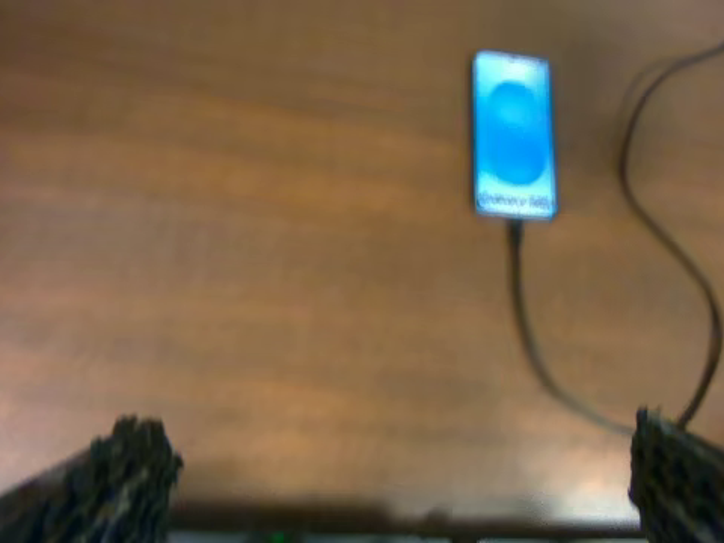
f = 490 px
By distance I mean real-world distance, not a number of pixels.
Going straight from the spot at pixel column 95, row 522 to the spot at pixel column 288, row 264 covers 12 inches.
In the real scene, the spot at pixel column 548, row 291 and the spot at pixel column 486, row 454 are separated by 6 inches, point to point.
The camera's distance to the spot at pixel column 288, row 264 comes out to 15 inches.
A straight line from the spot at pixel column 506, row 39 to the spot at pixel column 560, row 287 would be 10 inches long.
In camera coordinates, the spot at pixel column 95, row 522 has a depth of 3 inches.
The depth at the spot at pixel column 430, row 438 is 15 inches.
